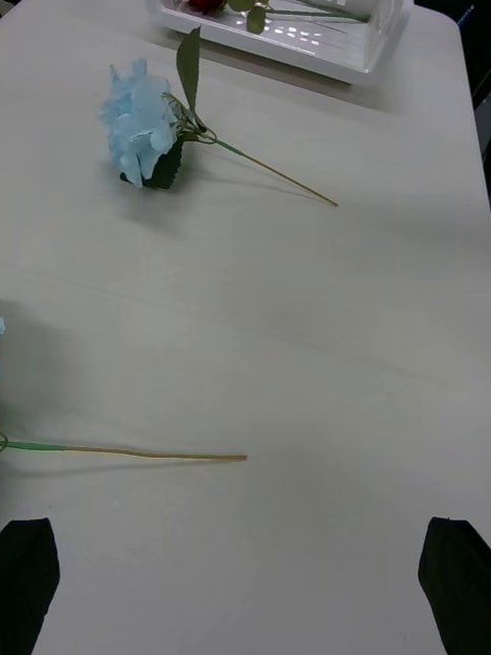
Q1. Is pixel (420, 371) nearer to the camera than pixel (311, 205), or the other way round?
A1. Pixel (420, 371).

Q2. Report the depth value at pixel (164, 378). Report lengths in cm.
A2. About 35.5 centimetres.

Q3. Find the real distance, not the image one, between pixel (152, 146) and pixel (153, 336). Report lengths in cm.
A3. About 18.8 centimetres.

